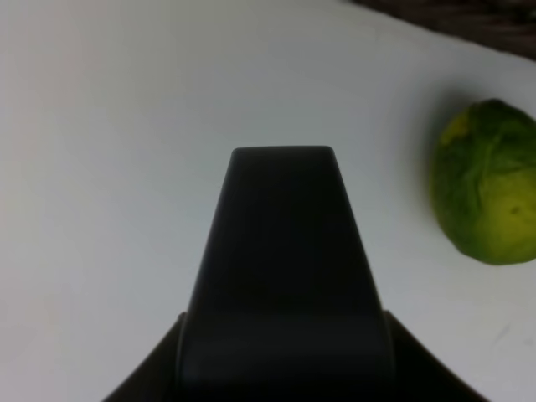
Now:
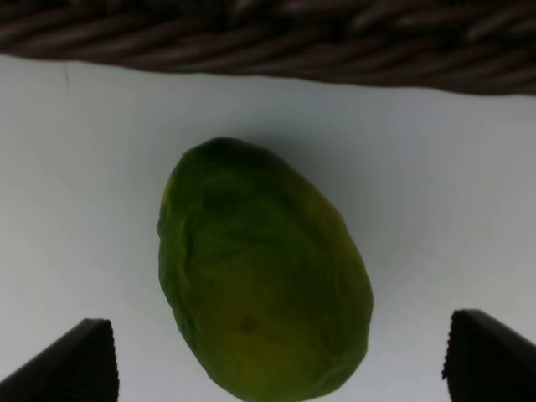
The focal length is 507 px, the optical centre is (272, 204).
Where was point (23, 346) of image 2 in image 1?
hidden
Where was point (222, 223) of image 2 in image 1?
[513, 152]
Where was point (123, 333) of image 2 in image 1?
[372, 216]
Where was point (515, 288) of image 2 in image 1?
out of view
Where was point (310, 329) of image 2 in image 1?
out of view
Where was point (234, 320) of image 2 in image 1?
[509, 206]
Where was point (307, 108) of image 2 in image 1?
[517, 93]
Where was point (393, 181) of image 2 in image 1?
out of view
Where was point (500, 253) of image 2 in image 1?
out of view
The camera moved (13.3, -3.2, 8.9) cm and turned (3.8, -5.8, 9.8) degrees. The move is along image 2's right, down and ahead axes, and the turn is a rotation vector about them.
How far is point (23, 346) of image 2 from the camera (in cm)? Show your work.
Same point in image 1: hidden, so can't triangulate
Estimated depth ~ 17.4 cm
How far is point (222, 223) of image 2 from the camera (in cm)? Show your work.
Same point in image 1: (513, 152)
Lens distortion: small
With the camera's turn undone = (513, 152) rotated by (-3.8, 5.8, -9.8) degrees = (567, 137)
Disparity in x = 567 - 222 = 345 px
Pixels from centre = 567 - 272 = 295 px
Depth = (focal length * move right - pixels from centre * move ahead) / disparity = (507 * 13.3 - 295 * 8.9) / 345 = (6743.1 - 2625.5) / 345 = 4117.6 / 345 = 11.9 cm
